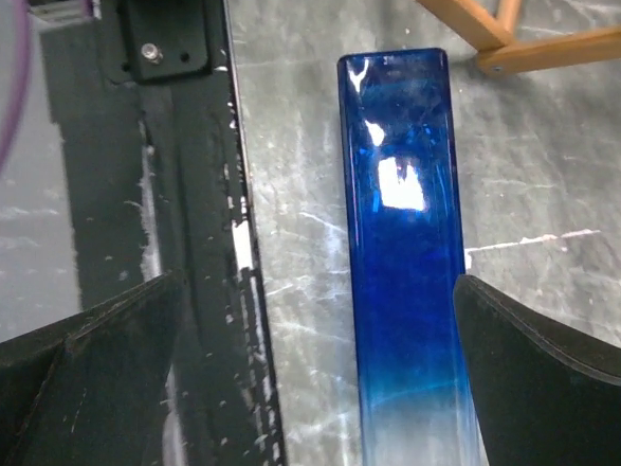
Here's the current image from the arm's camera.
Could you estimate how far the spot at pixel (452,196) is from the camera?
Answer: 24.2 centimeters.
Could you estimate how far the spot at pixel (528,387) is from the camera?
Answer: 9.0 centimeters.
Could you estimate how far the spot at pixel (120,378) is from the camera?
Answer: 11.0 centimeters.
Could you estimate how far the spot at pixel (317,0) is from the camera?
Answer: 30.9 centimeters.
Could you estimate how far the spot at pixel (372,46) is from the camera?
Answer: 30.3 centimeters.
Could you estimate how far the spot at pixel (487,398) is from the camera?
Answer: 11.6 centimeters.
